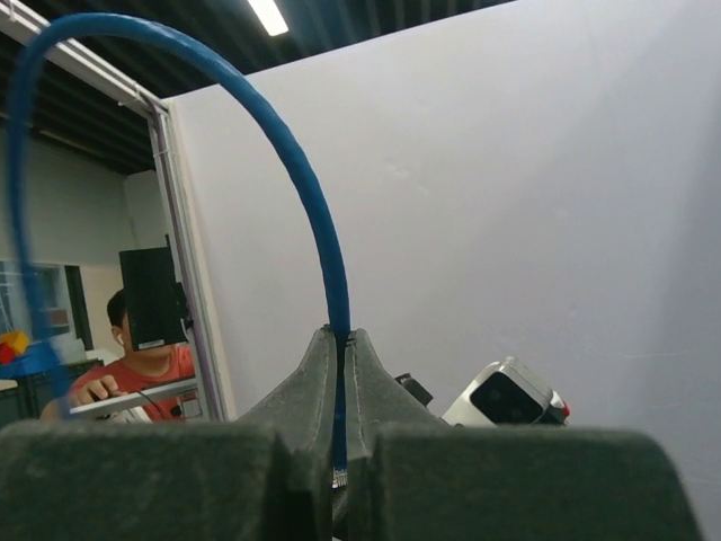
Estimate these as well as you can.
The camera is separated from the spot at (x=52, y=269) by 310 centimeters.
Relative to the camera, the spot at (x=216, y=328) sits at a depth of 86 centimeters.
Straight-line distance, the spot at (x=417, y=131) to the spot at (x=52, y=269): 310 centimeters.
The image puts the spot at (x=400, y=321) at a depth of 83 centimeters.
From where the picture was taken, the spot at (x=417, y=131) is about 83 centimeters away.
From the lens, the spot at (x=269, y=215) is about 86 centimeters away.
